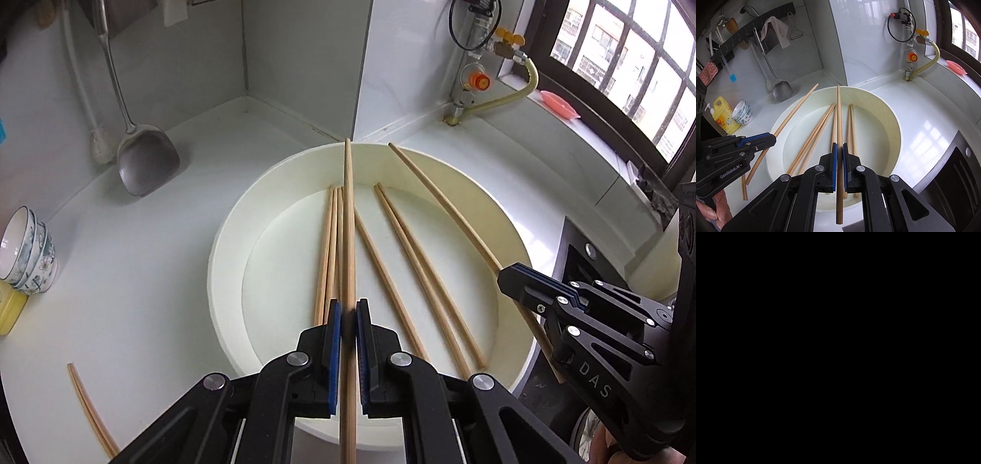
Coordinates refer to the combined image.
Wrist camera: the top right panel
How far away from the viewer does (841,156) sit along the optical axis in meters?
0.11

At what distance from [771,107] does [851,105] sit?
393mm

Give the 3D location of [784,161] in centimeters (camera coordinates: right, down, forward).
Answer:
(-13.6, 10.0, 23.6)

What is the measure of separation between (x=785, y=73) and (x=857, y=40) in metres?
0.38

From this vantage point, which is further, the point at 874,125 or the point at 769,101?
the point at 769,101

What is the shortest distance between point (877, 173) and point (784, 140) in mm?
246

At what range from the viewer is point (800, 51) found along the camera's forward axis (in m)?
0.42

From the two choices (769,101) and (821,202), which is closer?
(821,202)

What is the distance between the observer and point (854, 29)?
0.720ft

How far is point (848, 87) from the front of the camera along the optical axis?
11.12 inches

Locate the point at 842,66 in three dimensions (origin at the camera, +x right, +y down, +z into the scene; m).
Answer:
(0.011, -0.165, 0.300)

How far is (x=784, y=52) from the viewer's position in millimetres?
385

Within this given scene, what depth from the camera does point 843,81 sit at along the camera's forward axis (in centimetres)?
35.6

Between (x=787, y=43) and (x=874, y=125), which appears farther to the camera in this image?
(x=787, y=43)

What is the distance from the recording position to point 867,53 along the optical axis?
0.950ft

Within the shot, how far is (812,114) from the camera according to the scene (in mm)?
324

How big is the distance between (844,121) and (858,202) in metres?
0.20
